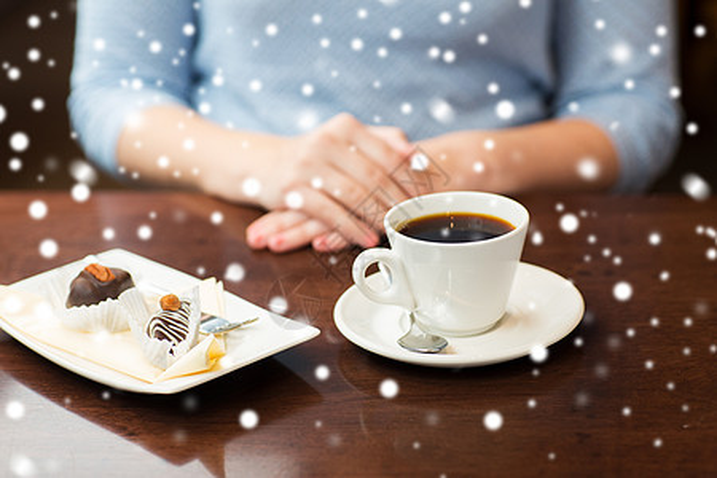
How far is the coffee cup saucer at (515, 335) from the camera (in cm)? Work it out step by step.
Edges: (339, 331), (584, 299)
Actual size ≈ 20.1 cm
Size in pixels = √((584 − 339)² + (331 − 299)²) = 247 px
Focal length ≈ 810 px
Depth = focal length × actual size / size in pixels = 810 × 20.1 / 247 = 65.9 cm
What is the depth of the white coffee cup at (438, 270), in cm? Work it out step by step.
Edges: (353, 264), (518, 264)
Actual size ≈ 12.9 cm
Size in pixels = 518 − 353 = 165 px
Depth = focal length × actual size / size in pixels = 810 × 12.9 / 165 = 63.3 cm
